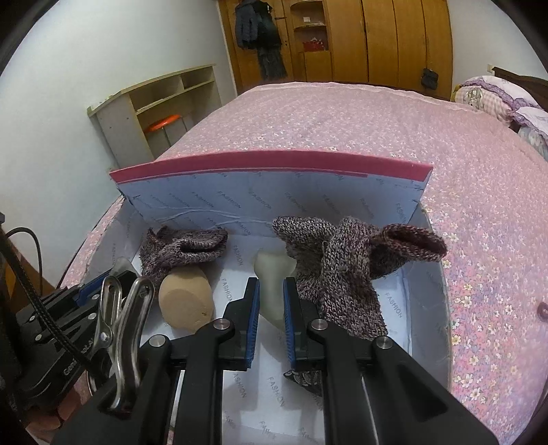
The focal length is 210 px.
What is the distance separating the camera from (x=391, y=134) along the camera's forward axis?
0.35 meters

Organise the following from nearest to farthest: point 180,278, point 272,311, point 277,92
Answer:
1. point 272,311
2. point 180,278
3. point 277,92

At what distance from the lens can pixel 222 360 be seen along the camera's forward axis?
0.06 metres

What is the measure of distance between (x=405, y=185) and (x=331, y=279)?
0.257 ft

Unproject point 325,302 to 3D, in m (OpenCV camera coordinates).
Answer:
(0.024, 0.035, 0.095)

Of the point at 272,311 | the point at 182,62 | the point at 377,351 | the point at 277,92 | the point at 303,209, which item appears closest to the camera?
the point at 377,351

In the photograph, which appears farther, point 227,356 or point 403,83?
point 403,83

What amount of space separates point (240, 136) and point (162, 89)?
1336 mm

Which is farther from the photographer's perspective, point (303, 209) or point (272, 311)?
point (303, 209)

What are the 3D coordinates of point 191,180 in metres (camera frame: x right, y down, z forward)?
(-0.066, -0.039, 0.157)

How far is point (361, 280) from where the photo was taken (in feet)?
0.30

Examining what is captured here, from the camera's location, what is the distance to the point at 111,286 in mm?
81

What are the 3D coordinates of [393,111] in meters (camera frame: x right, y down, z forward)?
(0.353, -0.351, 0.481)

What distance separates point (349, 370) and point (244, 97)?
963 millimetres

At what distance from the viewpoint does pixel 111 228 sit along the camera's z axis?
0.17 meters

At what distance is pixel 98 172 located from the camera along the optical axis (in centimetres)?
96.6

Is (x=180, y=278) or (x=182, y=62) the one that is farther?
(x=182, y=62)

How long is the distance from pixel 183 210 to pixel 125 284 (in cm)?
9.0

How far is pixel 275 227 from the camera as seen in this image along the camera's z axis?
0.467ft

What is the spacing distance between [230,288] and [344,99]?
694 millimetres

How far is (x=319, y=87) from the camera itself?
776 millimetres

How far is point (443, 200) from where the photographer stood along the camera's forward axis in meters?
0.20
